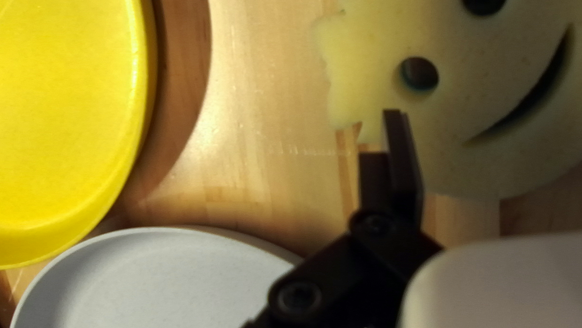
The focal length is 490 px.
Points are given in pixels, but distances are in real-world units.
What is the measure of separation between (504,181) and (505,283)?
0.100m

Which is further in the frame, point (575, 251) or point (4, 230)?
point (4, 230)

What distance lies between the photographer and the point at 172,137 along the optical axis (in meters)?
0.248

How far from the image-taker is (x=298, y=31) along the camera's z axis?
8.25 inches

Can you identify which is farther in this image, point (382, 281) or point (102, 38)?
point (102, 38)

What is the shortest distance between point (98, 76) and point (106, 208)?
0.063m

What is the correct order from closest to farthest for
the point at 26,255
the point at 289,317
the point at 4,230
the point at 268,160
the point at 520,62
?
the point at 289,317 < the point at 520,62 < the point at 268,160 < the point at 26,255 < the point at 4,230

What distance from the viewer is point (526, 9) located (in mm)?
142

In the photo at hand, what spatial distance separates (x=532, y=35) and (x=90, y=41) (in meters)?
0.195

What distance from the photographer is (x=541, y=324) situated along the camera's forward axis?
6.3 centimetres

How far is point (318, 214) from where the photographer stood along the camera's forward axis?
0.235m

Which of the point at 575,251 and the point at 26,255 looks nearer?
the point at 575,251

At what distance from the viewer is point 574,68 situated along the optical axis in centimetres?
14.3

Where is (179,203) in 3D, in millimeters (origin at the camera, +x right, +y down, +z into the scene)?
(-56, 20, 260)

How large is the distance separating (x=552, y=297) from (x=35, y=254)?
26.8cm

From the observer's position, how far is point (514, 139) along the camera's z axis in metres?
0.155

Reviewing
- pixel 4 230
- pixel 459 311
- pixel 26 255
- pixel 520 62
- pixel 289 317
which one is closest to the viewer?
pixel 459 311

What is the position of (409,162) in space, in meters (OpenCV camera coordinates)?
(0.028, 0.000, 0.116)

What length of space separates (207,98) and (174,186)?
2.02 inches

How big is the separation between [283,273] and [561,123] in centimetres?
14.9

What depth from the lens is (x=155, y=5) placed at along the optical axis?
22.8cm

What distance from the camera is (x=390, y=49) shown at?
0.518ft

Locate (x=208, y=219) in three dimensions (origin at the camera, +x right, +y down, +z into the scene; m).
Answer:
(-0.041, 0.028, 0.257)
